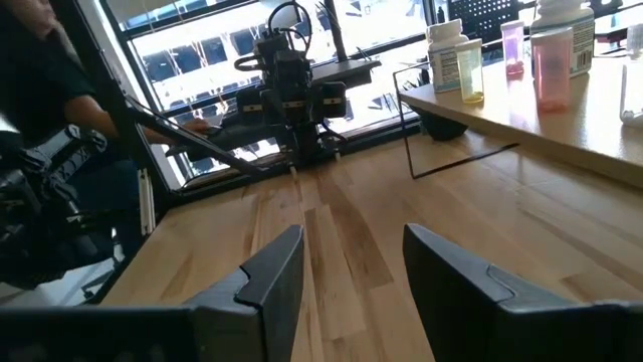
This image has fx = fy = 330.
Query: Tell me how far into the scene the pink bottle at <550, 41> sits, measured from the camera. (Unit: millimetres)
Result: I'd say 248 mm.
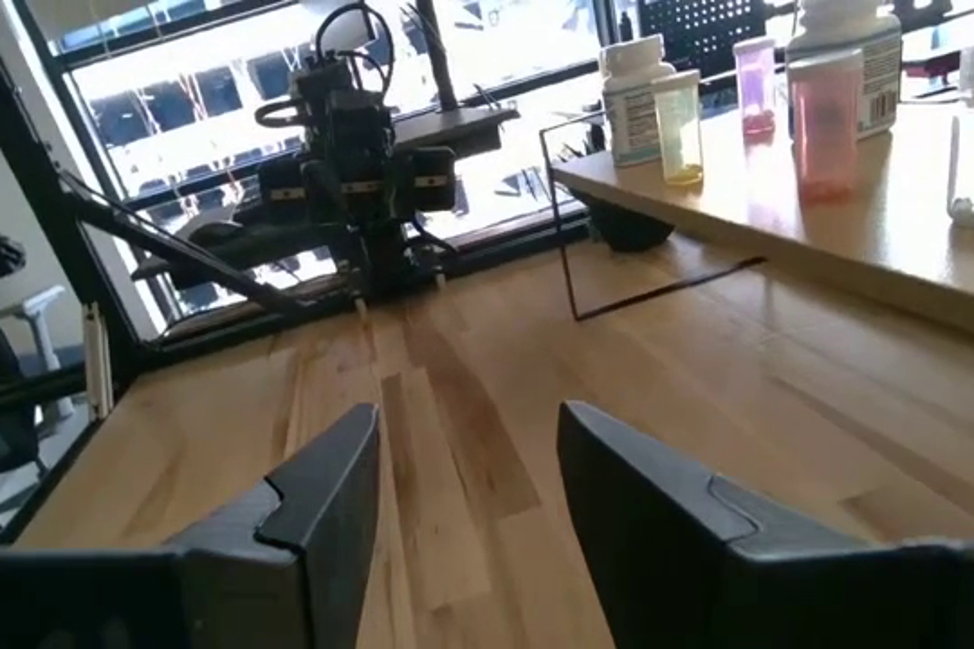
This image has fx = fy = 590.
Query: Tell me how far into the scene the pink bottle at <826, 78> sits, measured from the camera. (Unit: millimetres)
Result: I'd say 248 mm.
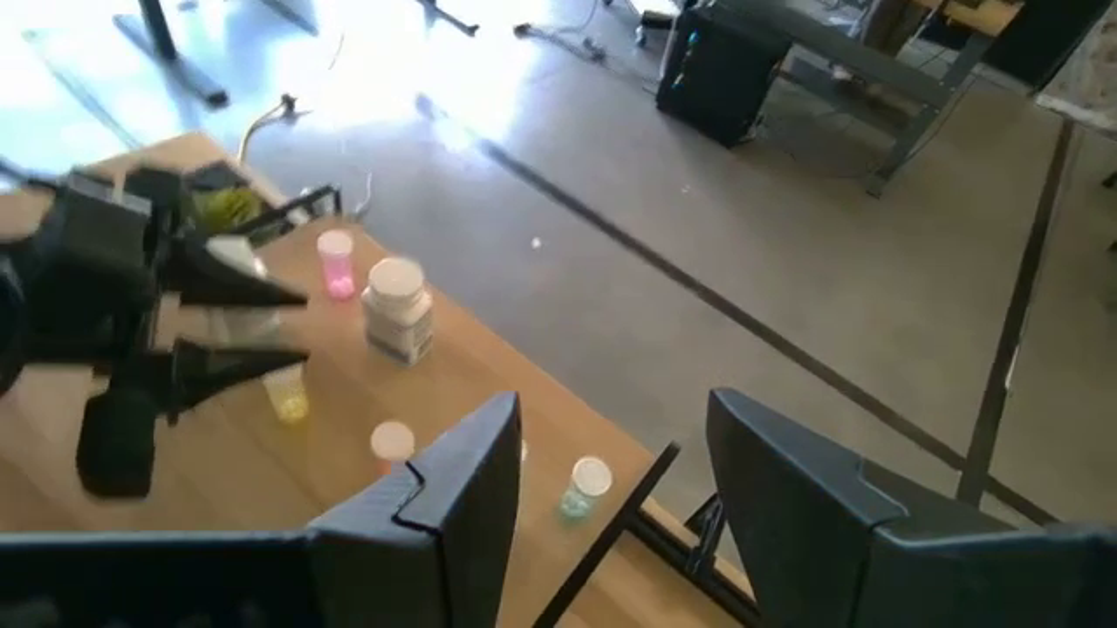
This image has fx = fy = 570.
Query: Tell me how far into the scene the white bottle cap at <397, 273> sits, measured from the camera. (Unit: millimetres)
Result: I'd say 426 mm.
